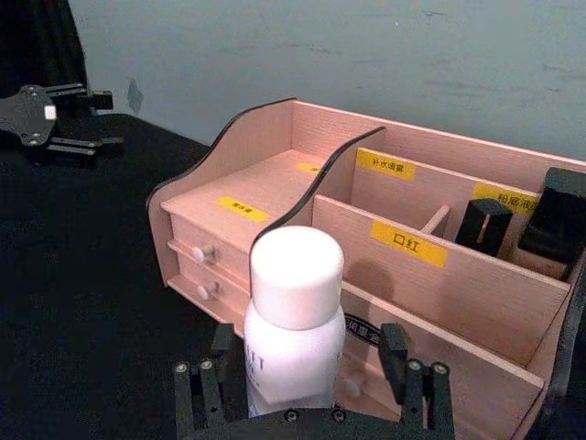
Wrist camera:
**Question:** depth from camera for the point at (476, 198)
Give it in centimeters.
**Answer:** Approximately 25 cm.

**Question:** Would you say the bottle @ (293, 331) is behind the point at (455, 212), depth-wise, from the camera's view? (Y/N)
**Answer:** N.

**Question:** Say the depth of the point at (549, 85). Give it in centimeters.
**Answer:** Looks like 30 cm.

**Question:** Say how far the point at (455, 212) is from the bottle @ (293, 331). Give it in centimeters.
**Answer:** They're about 18 cm apart.

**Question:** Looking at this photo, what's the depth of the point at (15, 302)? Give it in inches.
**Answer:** 12 in.

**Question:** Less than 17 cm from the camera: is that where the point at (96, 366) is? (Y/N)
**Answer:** N.

